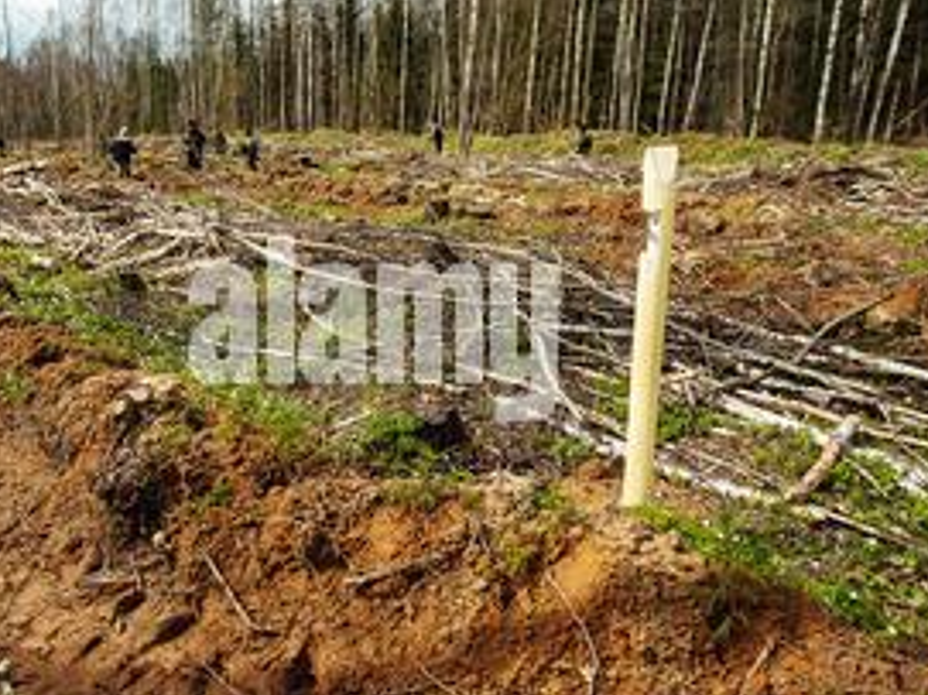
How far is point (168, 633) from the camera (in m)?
4.141
